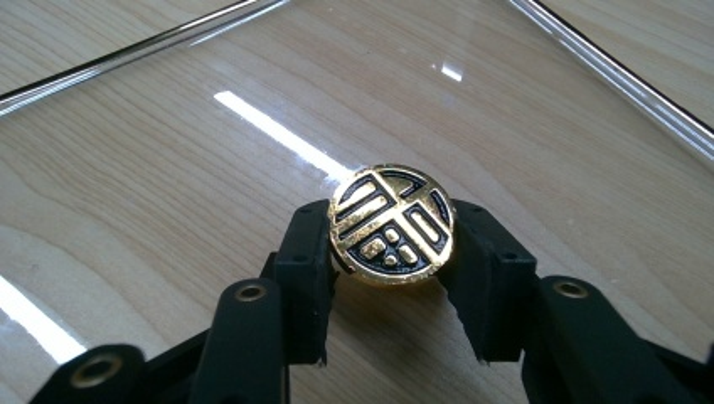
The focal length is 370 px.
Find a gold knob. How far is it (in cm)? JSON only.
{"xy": [389, 211], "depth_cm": 8.6}
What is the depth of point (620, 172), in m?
0.136
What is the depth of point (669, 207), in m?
0.131
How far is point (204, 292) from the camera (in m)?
0.110
